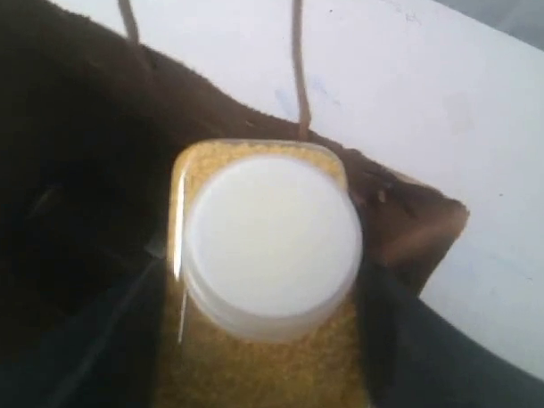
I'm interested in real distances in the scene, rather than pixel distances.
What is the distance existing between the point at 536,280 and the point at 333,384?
38.8cm

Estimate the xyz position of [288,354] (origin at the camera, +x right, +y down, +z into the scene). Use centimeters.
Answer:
(0.4, 3.9, 11.5)

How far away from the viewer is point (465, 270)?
425 millimetres

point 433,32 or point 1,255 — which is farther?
point 433,32

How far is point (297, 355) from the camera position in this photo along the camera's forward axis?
0.116 m

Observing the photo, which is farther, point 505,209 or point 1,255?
point 505,209

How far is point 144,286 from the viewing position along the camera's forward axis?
9.9 centimetres

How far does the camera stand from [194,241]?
0.106m

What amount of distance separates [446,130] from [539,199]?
0.112 meters

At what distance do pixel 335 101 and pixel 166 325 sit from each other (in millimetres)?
387

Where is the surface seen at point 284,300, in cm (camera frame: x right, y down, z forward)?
(0.3, 2.3, 10.4)

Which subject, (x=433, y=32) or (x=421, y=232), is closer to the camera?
(x=421, y=232)

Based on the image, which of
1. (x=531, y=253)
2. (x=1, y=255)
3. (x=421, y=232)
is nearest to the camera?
(x=421, y=232)

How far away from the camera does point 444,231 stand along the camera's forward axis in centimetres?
15.6

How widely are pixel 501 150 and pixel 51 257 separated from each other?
425mm

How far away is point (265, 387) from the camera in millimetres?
114

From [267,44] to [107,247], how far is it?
0.281 m

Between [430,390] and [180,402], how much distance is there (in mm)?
59

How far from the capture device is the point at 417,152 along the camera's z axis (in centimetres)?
45.2

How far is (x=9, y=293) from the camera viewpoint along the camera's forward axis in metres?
0.295

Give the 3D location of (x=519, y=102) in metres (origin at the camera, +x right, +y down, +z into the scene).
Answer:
(0.260, -0.107, 0.465)

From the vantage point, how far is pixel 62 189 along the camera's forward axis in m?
0.321

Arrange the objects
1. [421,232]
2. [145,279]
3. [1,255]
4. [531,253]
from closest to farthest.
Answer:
[145,279] < [421,232] < [1,255] < [531,253]
